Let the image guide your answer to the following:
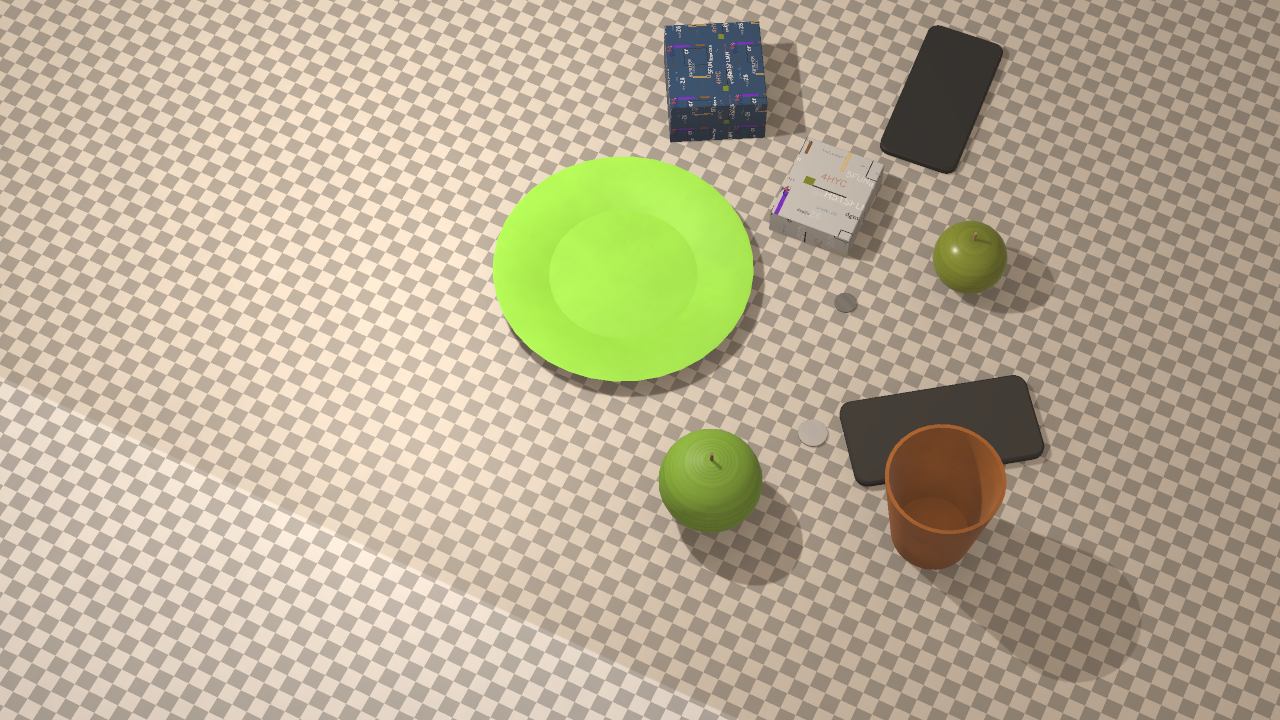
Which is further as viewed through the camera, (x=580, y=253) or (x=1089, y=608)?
(x=580, y=253)

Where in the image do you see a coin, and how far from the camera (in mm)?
(845, 302), 1927 mm

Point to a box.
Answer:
(826, 197)

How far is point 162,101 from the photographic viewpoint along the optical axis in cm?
202.7

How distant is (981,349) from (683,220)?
0.901 ft

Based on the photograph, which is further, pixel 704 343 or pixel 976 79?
pixel 976 79

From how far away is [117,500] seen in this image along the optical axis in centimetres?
184.5

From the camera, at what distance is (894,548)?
5.984 feet

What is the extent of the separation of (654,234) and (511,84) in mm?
202

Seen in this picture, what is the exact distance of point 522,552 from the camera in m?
1.82

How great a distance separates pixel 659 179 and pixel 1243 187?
503 millimetres

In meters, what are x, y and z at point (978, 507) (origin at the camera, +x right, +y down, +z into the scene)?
(0.265, 0.115, 1.800)

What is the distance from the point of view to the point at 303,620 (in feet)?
5.89

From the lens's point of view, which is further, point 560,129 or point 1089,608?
point 560,129

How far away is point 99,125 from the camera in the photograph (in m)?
2.02

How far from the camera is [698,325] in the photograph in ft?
6.26

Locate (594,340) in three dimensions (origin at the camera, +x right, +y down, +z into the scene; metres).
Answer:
(-0.038, -0.016, 1.905)

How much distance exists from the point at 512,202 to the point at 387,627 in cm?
39.9

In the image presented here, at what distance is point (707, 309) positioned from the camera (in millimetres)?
1915
